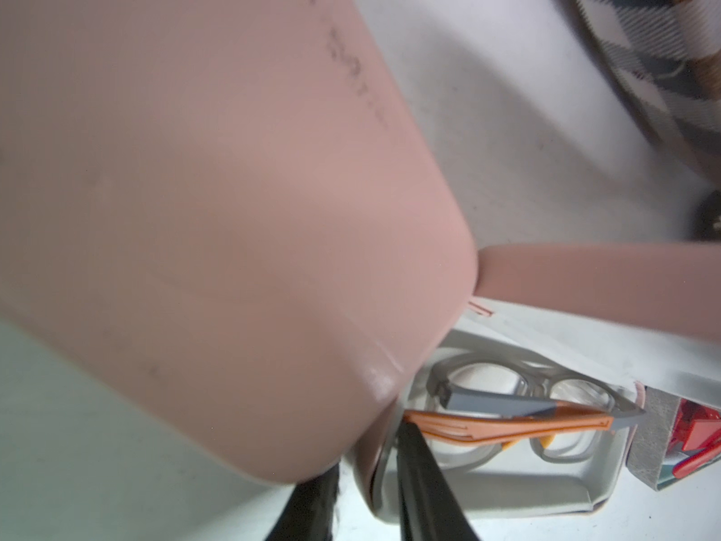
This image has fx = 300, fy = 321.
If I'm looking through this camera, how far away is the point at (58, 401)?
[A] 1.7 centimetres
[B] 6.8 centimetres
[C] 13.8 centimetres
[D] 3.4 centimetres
B

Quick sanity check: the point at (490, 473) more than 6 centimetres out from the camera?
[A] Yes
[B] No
A

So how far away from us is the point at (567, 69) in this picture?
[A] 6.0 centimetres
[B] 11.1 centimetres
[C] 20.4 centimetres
B

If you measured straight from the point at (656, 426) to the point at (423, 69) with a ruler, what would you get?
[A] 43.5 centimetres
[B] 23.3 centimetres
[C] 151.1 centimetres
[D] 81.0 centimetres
B

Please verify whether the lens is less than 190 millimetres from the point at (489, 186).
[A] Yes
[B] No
A

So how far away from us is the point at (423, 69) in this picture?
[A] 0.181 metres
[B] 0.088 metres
B

